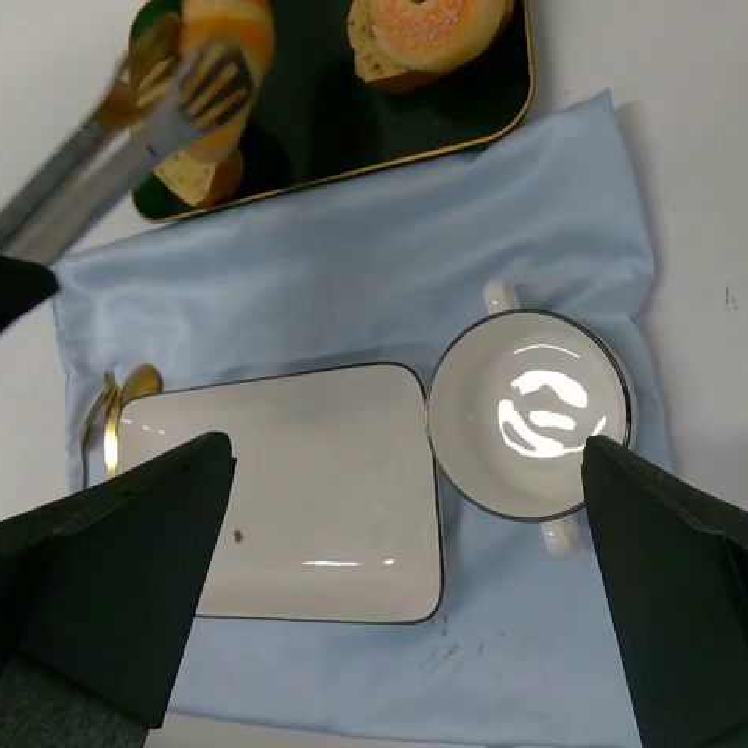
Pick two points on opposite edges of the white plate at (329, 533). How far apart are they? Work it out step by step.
Actual size ≈ 15.3 cm
Edge pixels: (265, 380), (299, 620)
Size in pixels = √((299 − 265)² + (620 − 380)²) = 242 px
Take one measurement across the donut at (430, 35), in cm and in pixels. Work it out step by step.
Actual size ≈ 6.8 cm
Edge pixels: (376, 36), (494, 36)
Size in pixels = 494 − 376 = 118 px
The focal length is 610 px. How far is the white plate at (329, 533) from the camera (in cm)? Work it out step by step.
Depth = focal length × actual size ÷ size in pixels = 610 × 15.3 ÷ 242 = 38.6 cm
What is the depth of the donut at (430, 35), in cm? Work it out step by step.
Depth = focal length × actual size ÷ size in pixels = 610 × 6.8 ÷ 118 = 35.2 cm
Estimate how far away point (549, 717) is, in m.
0.339
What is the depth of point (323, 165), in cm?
41.4
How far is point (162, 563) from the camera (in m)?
0.114
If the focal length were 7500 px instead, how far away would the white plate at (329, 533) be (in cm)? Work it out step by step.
Depth = focal length × actual size ÷ size in pixels = 7500 × 15.3 ÷ 242 = 474.2 cm
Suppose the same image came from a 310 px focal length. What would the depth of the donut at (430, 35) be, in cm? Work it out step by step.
Depth = focal length × actual size ÷ size in pixels = 310 × 6.8 ÷ 118 = 17.9 cm
